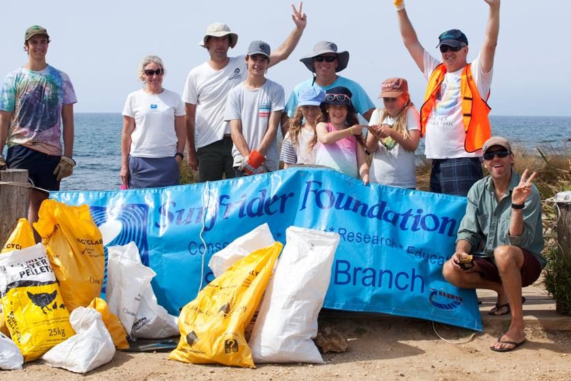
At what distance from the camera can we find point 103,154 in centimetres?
4124

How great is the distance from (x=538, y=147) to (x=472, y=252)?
4703 mm

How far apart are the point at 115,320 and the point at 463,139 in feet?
9.26

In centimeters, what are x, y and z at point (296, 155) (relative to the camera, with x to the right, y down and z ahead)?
(9, -28, 609)

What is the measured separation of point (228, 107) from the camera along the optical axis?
21.1 ft

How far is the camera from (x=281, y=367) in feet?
15.5

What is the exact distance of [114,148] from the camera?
47.2 meters

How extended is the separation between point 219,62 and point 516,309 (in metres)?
3.42

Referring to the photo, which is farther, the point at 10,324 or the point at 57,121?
the point at 57,121

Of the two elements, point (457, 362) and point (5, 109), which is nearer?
point (457, 362)

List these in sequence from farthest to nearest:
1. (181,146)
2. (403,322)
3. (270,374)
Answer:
(181,146)
(403,322)
(270,374)

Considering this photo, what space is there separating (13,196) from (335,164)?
98.2 inches

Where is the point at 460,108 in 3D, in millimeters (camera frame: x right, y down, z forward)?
(1313, -614, 5641)

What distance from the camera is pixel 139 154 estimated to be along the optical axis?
255 inches

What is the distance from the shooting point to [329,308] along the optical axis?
17.6 ft

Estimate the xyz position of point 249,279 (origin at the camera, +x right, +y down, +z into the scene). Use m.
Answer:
(-0.23, 0.57, 4.89)

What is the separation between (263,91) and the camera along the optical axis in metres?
6.39

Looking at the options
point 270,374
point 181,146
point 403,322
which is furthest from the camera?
point 181,146

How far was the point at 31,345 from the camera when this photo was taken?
4.82 m

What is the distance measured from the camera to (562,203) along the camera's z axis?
5235 millimetres

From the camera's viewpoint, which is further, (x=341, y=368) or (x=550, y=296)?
(x=550, y=296)

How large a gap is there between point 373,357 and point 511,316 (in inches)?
42.5

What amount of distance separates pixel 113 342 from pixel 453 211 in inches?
100
